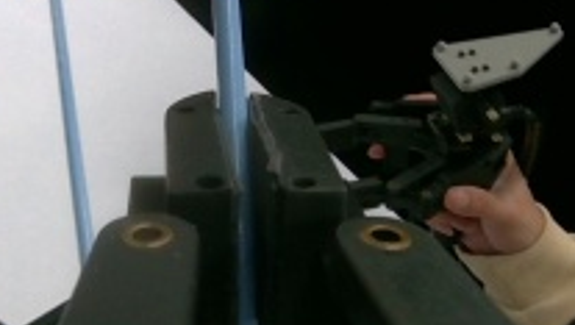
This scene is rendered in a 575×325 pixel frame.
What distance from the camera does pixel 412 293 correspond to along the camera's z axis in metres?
0.071

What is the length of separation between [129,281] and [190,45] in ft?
1.990

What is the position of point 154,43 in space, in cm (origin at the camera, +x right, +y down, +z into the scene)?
(-13.6, -12.1, 60.9)

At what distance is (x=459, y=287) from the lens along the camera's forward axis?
0.240 feet

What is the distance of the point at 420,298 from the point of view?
7.0cm

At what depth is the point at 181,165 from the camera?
0.096 metres

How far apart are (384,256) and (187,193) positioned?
30mm

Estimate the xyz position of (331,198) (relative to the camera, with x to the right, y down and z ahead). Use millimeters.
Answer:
(6, 5, 88)

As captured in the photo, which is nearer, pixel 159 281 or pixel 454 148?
pixel 159 281

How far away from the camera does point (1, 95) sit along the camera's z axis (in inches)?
16.62

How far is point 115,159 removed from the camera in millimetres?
453

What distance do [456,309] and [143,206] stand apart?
0.053m

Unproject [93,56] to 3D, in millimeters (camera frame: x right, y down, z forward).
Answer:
(-174, -95, 527)

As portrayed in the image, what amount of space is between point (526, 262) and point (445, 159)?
114mm

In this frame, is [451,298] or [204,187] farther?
[204,187]

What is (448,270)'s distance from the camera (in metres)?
0.076

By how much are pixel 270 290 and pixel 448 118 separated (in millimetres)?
378

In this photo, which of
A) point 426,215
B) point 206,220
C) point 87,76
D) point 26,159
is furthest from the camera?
point 87,76

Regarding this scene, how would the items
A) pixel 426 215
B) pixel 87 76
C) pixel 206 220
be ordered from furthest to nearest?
pixel 87 76 > pixel 426 215 > pixel 206 220

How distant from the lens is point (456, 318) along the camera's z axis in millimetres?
68

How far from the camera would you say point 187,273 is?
0.071 meters

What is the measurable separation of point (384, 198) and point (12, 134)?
26.2cm

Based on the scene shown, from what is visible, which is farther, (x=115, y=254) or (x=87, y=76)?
(x=87, y=76)
